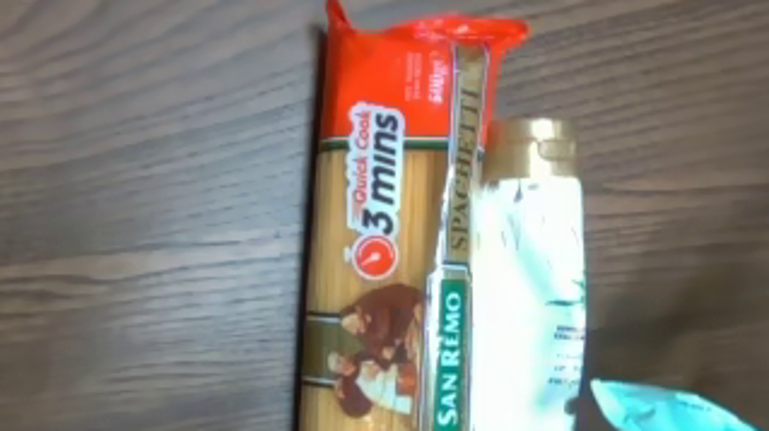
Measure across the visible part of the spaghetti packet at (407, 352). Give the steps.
Actual span ≈ 7.1 cm
Edge pixels: (306, 344), (469, 357)
Span in pixels = √((469 - 306)² + (357 - 344)²) = 164 px
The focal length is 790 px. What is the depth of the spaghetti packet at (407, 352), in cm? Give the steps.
Distance = focal length · actual span / span in pixels = 790 · 7.1 / 164 = 34.2 cm
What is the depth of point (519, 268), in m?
0.348
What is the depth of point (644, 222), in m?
0.409
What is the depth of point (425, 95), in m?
0.333
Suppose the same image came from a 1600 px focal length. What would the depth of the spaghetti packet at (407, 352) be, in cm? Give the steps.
Distance = focal length · actual span / span in pixels = 1600 · 7.1 / 164 = 69.3 cm
